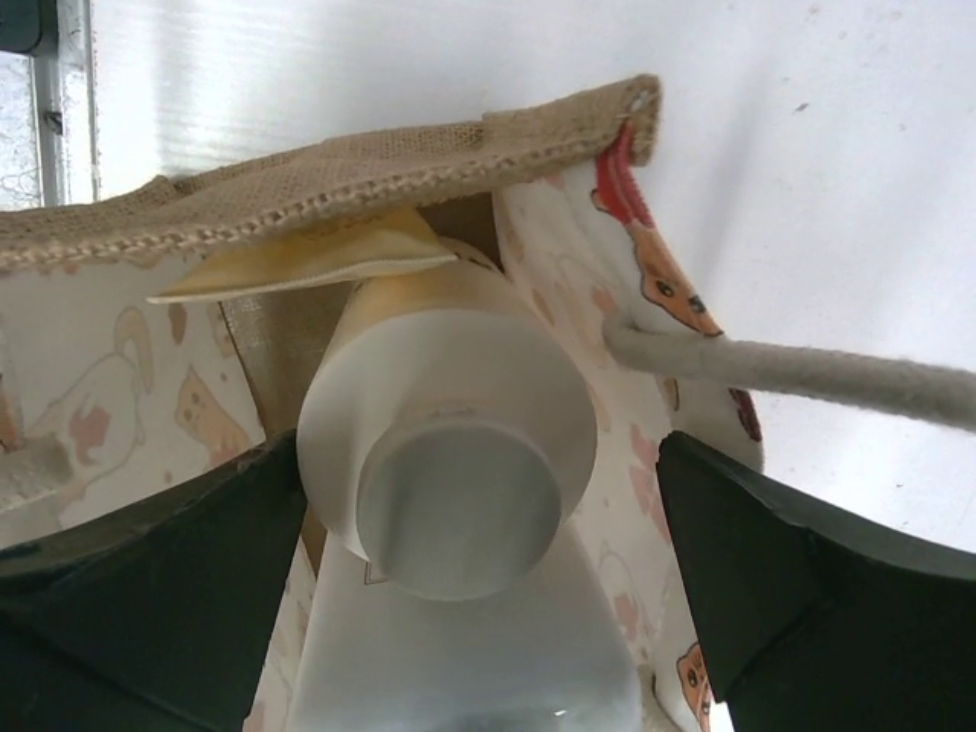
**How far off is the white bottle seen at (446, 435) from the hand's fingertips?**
4.4 cm

